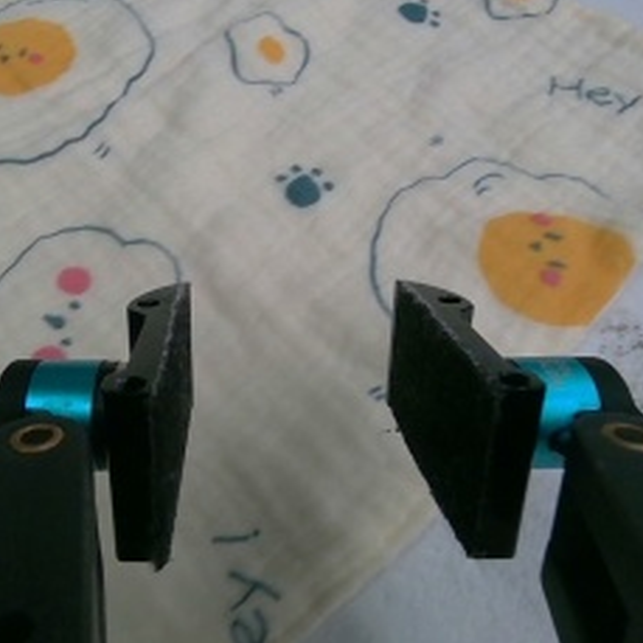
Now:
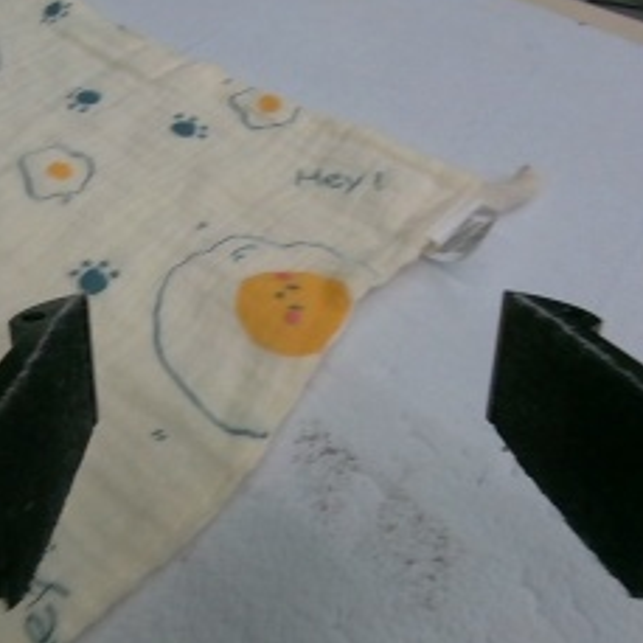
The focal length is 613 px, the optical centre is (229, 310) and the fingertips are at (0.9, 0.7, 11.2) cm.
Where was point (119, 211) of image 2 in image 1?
[337, 111]
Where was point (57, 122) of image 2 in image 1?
out of view
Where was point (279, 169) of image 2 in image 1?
[528, 74]
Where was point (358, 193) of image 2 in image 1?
[632, 117]
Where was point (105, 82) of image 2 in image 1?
out of view
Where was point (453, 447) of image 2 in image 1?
out of view
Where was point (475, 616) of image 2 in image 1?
out of view
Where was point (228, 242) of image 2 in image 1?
[469, 167]
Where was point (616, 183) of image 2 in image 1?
out of view
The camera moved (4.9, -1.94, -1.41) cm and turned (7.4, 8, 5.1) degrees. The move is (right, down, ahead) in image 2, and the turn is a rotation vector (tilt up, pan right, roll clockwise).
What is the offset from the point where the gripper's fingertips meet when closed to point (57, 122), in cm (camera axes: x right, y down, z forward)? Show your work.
In image 1: out of view, so can't triangulate
Depth ≈ 25.2 cm
Right of the camera = (x − centre x) × depth / focal length = (57 − 229) × 25.2 / 613 = -7.1 cm
Down from the camera = (y − centre y) × depth / focal length = (122 − 310) × 25.2 / 613 = -7.7 cm
From the fingertips = (right, down, depth) − fingertips = (-7.1, -7.7, 25.2) − (0.9, 0.7, 11.2) = (-8.0, -8.4, 14.0) cm
Between the fingers? no
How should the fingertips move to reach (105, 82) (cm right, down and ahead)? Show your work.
In image 1: out of view, so can't triangulate
Depth ≈ 27.0 cm
Right of the camera = (x − centre x) × depth / focal length = (105 − 229) × 27.0 / 613 = -5.5 cm
Down from the camera = (y − centre y) × depth / focal length = (82 − 310) × 27.0 / 613 = -10.0 cm
From the fingertips = (right, down, depth) − fingertips = (-5.5, -10.0, 27.0) − (0.9, 0.7, 11.2) = (-6.4, -10.7, 15.8) cm
Between the fingers? no
